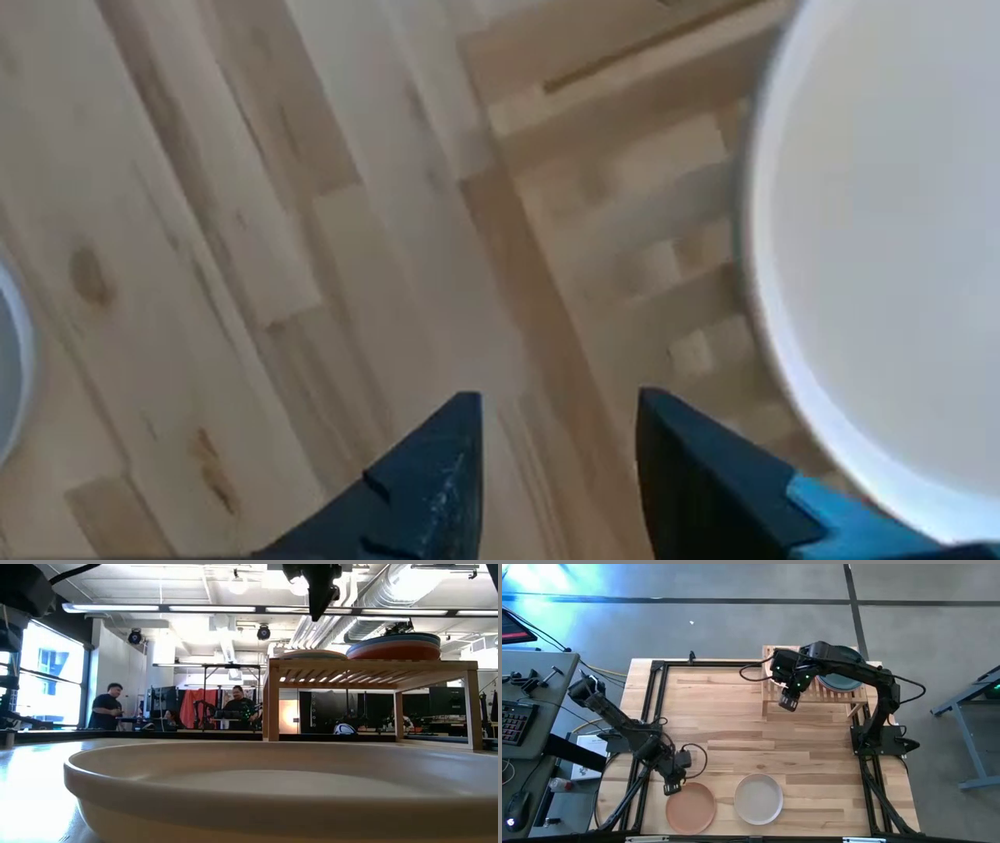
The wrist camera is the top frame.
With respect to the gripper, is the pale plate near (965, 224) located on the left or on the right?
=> right
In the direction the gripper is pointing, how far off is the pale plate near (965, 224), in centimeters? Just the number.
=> 6.7
